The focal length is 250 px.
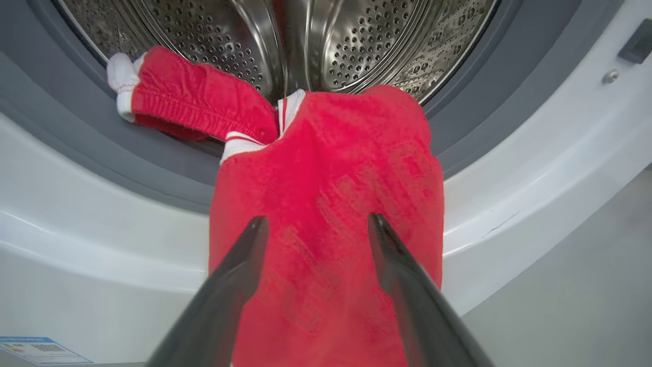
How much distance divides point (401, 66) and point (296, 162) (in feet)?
1.175

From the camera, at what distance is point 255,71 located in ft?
1.378

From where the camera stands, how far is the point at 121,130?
0.460 ft

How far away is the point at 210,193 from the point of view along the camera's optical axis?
0.160 metres

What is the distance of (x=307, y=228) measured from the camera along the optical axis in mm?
136

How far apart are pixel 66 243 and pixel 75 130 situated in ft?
0.283

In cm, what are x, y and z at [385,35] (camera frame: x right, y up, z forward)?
(10.1, 23.1, 40.5)

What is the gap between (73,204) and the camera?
140 millimetres

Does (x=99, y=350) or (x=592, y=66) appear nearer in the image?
(x=592, y=66)

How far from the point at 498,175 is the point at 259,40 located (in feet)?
1.209

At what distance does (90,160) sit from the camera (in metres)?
0.125

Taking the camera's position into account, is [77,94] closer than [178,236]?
Yes

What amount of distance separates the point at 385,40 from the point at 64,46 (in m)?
0.400

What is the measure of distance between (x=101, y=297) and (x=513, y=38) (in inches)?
13.23

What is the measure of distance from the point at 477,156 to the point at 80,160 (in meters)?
0.232

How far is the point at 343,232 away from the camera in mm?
138

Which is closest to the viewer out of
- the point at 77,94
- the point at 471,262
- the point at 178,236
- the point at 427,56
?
the point at 77,94

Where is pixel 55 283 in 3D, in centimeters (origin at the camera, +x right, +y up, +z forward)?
(-18.5, -7.3, 16.1)

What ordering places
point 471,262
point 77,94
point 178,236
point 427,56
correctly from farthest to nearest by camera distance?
point 427,56
point 471,262
point 178,236
point 77,94

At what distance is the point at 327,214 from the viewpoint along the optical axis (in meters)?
0.136

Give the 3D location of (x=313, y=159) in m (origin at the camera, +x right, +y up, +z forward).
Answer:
(-0.006, 0.009, 0.136)

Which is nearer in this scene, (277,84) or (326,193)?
(326,193)

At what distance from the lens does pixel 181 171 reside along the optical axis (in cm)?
15.3
